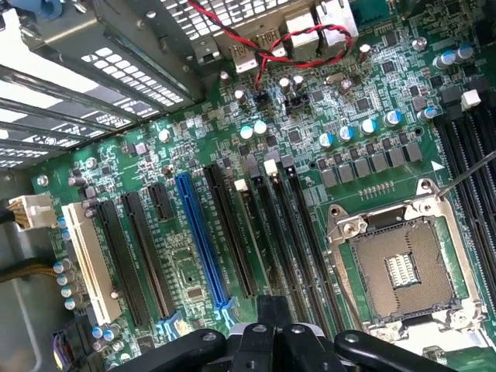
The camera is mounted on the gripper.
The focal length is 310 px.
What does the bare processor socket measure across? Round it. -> 5cm
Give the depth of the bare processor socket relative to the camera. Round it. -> 19cm
